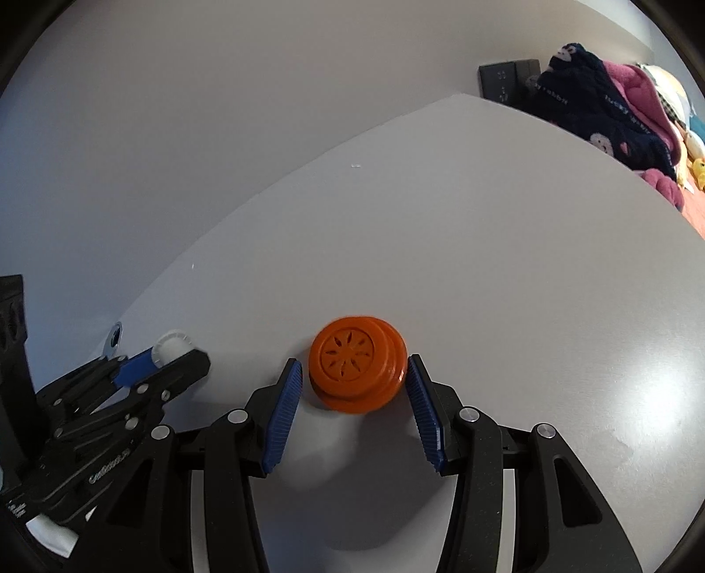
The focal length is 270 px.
Depth comparison of the surface at <408, 453> and the surface at <527, 438>: the farther is the surface at <408, 453>.
Of the surface at <280, 159> and the surface at <300, 378>, the shallower in depth is the surface at <300, 378>.
The estimated depth of the surface at <236, 187> from the camera is 25.5 cm.
The surface at <299, 227> appears at a camera distance of 21.4 cm.
